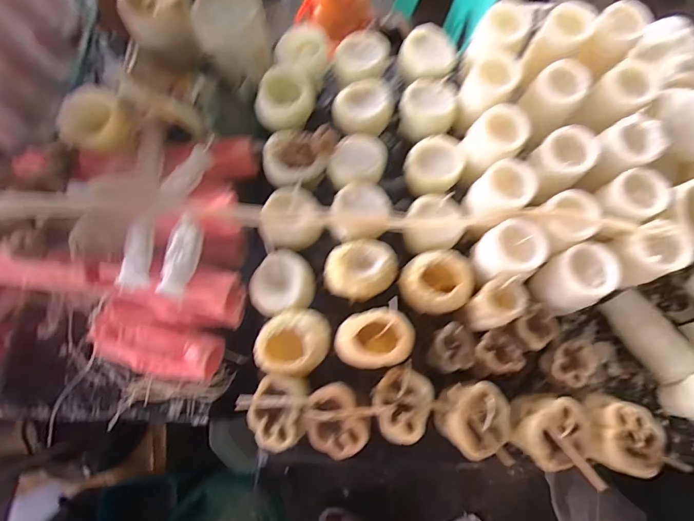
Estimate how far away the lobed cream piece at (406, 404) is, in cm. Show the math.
Edges: (405, 363), (405, 445)
Real size ~ 8.7 cm
Apparent size = 445 - 363 = 82 px
Focal length ~ 390 px
Distance = focal length * real size / apparent size = 390 * 8.7 / 82 = 41.4 cm
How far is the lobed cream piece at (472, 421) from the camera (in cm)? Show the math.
Edges: (476, 382), (475, 461)
Real size ~ 8.2 cm
Apparent size = sqrt((476 - 475)**2 + (461 - 382)**2) = 79 px
Distance = focal length * real size / apparent size = 390 * 8.2 / 79 = 40.5 cm
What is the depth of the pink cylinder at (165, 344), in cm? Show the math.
Edges: (90, 336), (223, 358)
Real size ~ 16.6 cm
Apparent size = sqrt((223 - 90)**2 + (358 - 336)**2) = 135 px
Distance = focal length * real size / apparent size = 390 * 16.6 / 135 = 48.0 cm
